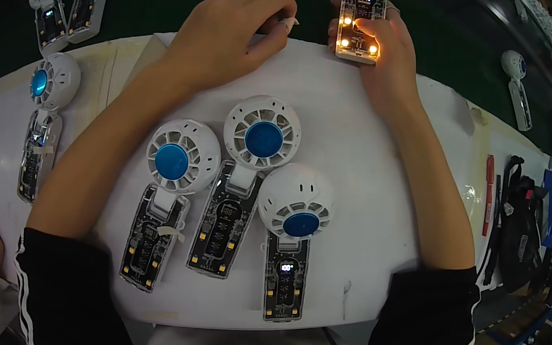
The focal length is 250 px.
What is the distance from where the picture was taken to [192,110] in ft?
0.720

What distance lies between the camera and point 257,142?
0.180 meters

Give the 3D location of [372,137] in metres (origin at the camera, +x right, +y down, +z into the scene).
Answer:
(0.105, -0.041, 0.253)

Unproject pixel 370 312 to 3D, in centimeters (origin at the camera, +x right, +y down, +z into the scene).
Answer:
(12.7, 18.3, 26.9)

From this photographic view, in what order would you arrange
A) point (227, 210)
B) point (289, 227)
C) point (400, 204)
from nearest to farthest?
1. point (289, 227)
2. point (227, 210)
3. point (400, 204)

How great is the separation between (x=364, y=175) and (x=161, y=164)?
202 millimetres

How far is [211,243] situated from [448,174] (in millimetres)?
249

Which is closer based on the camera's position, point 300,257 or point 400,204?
point 300,257

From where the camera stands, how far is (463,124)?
274 mm

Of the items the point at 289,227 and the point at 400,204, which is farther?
the point at 400,204

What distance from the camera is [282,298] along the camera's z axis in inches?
8.80

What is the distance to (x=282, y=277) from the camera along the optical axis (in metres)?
0.223

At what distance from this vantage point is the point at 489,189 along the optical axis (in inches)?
11.64

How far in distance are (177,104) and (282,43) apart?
0.346 ft

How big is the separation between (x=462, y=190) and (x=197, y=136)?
354 millimetres

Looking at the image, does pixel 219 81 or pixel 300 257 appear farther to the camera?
pixel 300 257

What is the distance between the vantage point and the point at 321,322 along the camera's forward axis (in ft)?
0.852

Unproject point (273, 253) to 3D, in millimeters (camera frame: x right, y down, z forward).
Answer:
(-3, 75, 218)

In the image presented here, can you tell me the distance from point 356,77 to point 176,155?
0.651 feet

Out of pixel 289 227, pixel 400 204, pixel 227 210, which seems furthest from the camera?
pixel 400 204

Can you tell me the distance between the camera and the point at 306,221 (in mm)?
178

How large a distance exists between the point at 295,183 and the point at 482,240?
1.280 ft

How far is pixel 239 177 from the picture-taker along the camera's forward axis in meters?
0.206
